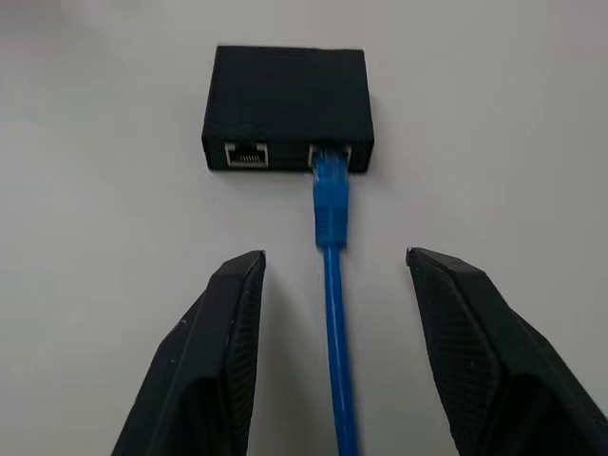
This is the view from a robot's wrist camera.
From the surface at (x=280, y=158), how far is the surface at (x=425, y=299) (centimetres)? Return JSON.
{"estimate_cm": 6.5}
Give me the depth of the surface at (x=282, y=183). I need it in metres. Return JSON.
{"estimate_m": 0.131}
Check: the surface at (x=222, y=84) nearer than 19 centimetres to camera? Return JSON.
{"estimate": true}
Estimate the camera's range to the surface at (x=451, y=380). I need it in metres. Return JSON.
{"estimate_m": 0.073}
